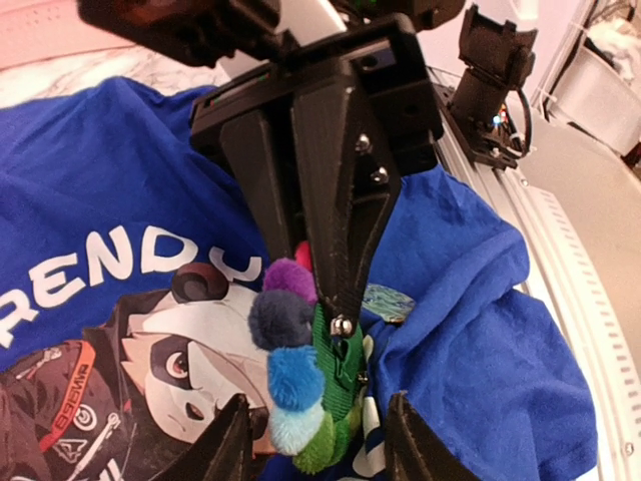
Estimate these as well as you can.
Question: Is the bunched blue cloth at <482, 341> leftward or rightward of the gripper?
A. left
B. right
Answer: B.

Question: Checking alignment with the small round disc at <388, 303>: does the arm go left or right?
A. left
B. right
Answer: B.

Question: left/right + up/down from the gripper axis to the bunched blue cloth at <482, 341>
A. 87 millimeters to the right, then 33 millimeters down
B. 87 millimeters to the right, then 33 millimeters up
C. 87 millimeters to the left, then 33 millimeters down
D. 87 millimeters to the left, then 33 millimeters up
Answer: A.

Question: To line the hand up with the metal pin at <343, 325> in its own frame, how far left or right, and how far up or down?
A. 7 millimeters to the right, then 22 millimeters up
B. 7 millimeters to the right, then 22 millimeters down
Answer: A.

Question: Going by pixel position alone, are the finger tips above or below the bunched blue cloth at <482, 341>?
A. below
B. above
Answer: A.

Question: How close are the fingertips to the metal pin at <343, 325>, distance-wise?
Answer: 28 millimeters

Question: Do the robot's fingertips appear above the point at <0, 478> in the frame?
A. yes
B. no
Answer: A.

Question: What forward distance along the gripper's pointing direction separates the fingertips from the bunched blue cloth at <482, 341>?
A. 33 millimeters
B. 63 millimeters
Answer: B.

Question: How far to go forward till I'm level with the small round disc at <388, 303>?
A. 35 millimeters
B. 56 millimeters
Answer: B.

